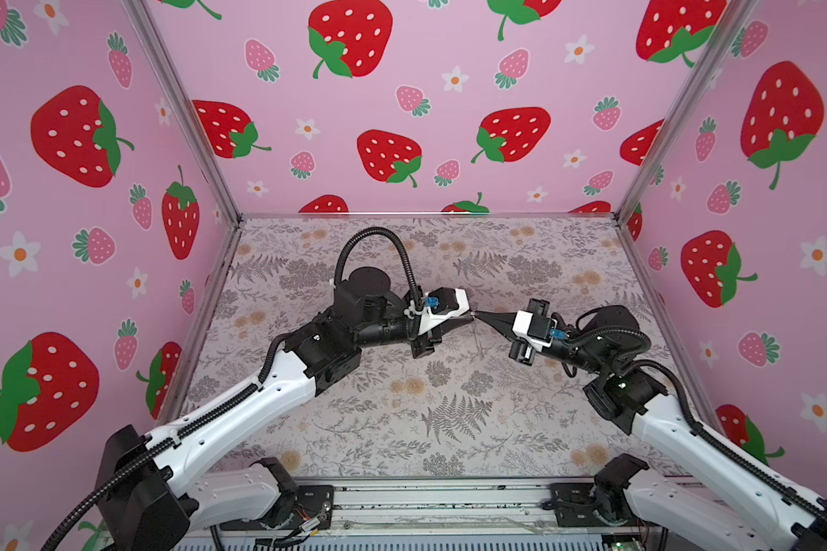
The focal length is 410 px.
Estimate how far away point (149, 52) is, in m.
0.86
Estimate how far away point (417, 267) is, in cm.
112.1
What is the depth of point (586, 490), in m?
0.77
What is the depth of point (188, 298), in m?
1.03
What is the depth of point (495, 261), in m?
1.14
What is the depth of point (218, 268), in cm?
118.1
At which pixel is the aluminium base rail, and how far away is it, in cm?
(480, 521), 74.6 cm
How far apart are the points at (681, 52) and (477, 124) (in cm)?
46.9
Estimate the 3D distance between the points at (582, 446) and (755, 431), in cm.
33.1
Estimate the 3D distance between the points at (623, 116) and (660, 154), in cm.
15.4
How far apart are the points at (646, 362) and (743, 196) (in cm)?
49.6
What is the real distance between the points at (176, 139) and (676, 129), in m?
1.24
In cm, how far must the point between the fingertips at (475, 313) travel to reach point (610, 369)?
20.6
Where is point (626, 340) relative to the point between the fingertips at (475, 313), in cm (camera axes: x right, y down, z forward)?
17.8, 1.8, -12.2
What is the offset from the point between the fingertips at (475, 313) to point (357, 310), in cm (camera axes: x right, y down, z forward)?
-17.5, -2.1, -13.0
